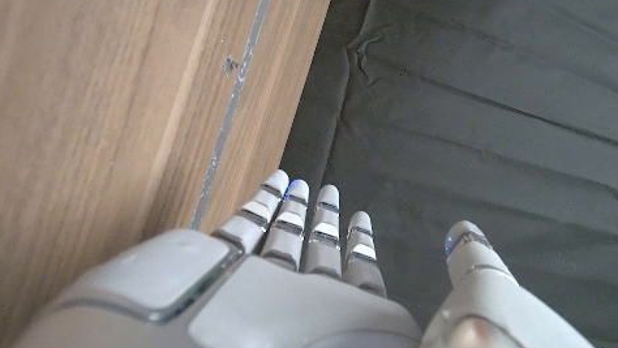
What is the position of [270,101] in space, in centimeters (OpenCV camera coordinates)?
(-4.6, -8.5, 39.6)

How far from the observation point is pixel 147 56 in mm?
179

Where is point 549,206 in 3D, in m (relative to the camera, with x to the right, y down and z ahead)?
(0.466, 0.056, 0.496)

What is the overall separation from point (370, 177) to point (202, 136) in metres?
0.342

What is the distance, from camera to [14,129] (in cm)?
12.6

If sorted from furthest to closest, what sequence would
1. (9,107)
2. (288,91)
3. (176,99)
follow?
1. (288,91)
2. (176,99)
3. (9,107)

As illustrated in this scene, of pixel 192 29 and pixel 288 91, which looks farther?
pixel 288 91

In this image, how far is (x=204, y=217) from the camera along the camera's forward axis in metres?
0.300

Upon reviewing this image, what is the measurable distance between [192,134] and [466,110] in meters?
0.483

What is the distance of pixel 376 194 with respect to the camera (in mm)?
528

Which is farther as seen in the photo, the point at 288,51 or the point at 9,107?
the point at 288,51

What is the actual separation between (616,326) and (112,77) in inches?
32.93

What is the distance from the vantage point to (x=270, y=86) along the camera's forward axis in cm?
38.1

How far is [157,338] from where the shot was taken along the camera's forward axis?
0.056 m

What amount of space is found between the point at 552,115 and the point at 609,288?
13.45 inches

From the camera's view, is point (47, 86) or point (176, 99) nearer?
point (47, 86)

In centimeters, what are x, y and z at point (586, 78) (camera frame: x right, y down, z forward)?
(53.0, -17.1, 50.1)

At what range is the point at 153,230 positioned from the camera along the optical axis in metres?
0.225

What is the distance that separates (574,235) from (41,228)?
2.383ft

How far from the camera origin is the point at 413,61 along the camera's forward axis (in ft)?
1.768

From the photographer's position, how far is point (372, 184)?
0.530 m

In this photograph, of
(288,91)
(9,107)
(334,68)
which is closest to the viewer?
(9,107)

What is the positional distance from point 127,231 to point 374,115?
43.5 cm
